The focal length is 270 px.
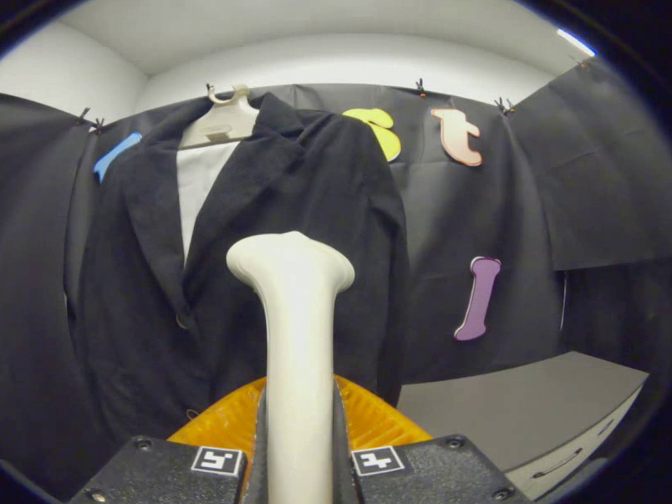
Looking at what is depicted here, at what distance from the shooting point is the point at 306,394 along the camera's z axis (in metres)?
0.10

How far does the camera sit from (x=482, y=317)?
2.628 ft

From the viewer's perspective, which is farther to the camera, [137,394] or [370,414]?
[137,394]

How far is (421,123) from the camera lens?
2.741 feet

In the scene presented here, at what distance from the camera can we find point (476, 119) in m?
0.85

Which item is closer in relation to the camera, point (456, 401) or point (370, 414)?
point (370, 414)

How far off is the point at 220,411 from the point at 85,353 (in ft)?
0.90

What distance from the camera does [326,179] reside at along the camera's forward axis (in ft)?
0.94

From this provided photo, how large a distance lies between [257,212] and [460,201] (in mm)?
756

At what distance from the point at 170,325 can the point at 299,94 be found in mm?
958

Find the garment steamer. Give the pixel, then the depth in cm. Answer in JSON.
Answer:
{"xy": [297, 368], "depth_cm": 10.7}

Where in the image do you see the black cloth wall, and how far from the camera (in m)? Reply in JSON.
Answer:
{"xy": [497, 242], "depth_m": 0.815}

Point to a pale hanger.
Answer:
(223, 121)

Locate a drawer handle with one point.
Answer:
(560, 464)

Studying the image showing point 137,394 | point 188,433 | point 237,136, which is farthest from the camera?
point 237,136

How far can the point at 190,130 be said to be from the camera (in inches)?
11.55

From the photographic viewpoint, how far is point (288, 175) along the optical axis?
27.3 cm

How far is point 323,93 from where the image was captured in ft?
2.70

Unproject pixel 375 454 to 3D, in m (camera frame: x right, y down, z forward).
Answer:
(0.015, 0.070, 0.059)

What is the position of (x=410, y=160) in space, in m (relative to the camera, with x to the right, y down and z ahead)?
(0.253, -0.346, 0.821)

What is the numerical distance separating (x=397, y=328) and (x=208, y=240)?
0.23m

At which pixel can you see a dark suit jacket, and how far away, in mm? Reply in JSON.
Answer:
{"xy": [263, 196], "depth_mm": 258}

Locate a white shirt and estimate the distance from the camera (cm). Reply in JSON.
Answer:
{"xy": [198, 184], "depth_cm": 26.0}
